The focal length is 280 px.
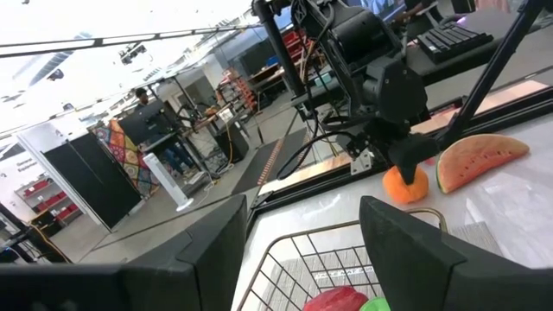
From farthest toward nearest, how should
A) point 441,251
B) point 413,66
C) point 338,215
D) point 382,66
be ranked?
1. point 413,66
2. point 338,215
3. point 382,66
4. point 441,251

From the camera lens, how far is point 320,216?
61.9cm

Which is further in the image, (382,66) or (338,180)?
(338,180)

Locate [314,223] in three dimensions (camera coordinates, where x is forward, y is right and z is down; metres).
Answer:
(0.608, 0.078, 0.141)

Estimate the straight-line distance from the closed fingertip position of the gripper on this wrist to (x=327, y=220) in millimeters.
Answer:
502

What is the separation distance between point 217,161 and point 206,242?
170.70 inches

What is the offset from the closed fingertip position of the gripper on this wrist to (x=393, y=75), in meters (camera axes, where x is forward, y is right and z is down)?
(0.228, 0.129, -0.119)

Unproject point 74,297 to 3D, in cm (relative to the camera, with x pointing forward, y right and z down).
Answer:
(3.6, -2.6, 1.8)

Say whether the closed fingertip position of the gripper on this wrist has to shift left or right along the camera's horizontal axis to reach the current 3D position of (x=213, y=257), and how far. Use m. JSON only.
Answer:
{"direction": "left", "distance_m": 0.026}

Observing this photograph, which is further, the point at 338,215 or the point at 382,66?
the point at 338,215

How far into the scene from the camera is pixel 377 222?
9.0 cm

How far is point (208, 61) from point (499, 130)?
539.5 cm

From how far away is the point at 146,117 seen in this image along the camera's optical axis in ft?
13.031

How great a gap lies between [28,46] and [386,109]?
361.6 cm

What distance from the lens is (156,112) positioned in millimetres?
4006

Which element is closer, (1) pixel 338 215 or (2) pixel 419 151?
(2) pixel 419 151

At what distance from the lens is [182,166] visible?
14.058 feet

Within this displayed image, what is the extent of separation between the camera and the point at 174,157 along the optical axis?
166.21 inches

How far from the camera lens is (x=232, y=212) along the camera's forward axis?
88mm

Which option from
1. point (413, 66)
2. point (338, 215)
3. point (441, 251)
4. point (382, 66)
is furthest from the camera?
point (413, 66)

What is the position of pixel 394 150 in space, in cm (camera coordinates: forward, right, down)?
(40.8, 16.9, -1.1)

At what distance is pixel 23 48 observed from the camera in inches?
104.46

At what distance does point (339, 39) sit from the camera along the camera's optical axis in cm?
39.0

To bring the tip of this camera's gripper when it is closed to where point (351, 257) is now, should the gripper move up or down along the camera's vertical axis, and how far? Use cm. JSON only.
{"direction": "down", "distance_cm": 14.6}

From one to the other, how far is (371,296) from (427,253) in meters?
0.372

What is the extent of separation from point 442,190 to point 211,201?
10.072 feet

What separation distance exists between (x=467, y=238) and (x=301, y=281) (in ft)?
0.860
